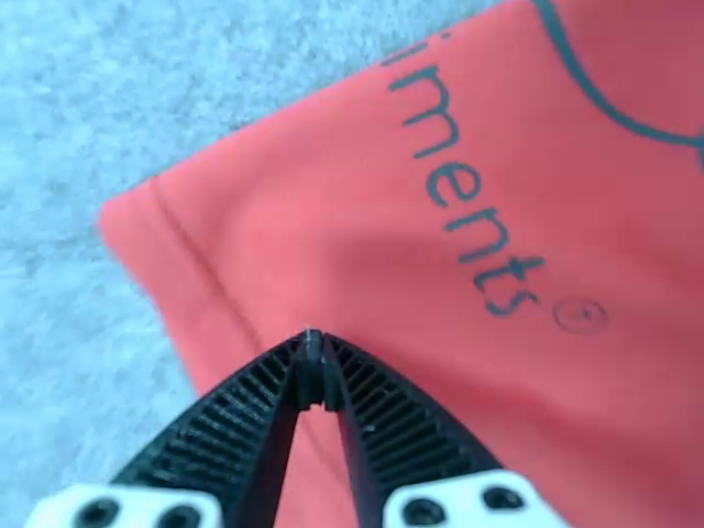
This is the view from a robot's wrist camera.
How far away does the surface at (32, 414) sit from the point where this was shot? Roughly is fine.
Its depth is about 6 in.
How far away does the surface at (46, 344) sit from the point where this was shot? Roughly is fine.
Its depth is about 6 in.
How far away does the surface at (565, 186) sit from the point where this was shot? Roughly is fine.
Its depth is about 5 in.
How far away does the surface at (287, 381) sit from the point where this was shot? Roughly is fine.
Its depth is about 4 in.
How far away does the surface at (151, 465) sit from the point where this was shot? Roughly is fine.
Its depth is about 3 in.
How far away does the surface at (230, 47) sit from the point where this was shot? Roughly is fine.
Its depth is about 5 in.
